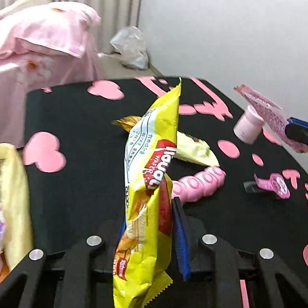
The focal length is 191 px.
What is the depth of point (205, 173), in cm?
24.4
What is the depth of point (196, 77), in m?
1.195
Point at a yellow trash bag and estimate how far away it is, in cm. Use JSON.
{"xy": [9, 175], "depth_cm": 18.7}
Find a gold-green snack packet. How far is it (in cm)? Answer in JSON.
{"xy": [191, 150], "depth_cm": 26.8}
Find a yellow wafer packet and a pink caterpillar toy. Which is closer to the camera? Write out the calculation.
Yellow wafer packet: pixel (148, 184), depth ≈ 7.6 cm
Pink caterpillar toy: pixel (201, 183), depth ≈ 23.1 cm
Compare the depths: 7.6 < 23.1
Answer: yellow wafer packet
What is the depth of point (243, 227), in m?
0.222
